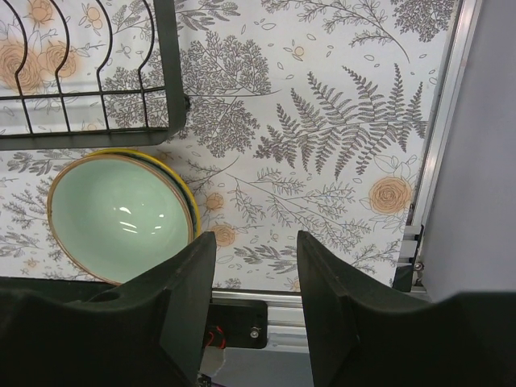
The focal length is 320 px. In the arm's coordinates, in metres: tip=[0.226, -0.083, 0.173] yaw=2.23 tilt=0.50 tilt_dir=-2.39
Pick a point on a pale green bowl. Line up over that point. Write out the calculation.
Pale green bowl: pixel (118, 218)
Going straight down, the gripper lands at: (266, 154)
Gap right in the picture ~ -0.133 m
Gap up in the picture ~ -0.050 m
Picture right, in the arm's axes = (cos(yaw), sin(yaw)) = (cos(2.23), sin(2.23)) = (-0.612, 0.790)
Picture up, in the arm's axes = (-sin(yaw), cos(yaw)) = (-0.790, -0.612)
Move = gap right * picture right + gap up * picture up = -0.133 * (-0.612, 0.790) + (-0.050) * (-0.790, -0.612) = (0.121, -0.074) m
New position = tip + move = (0.226, -0.083) + (0.121, -0.074) = (0.347, -0.157) m
Distance to move = sqrt(0.121**2 + (-0.074)**2) = 0.142 m
Lined up before the move (within 0.02 m)? 0.142 >= 0.02, so no
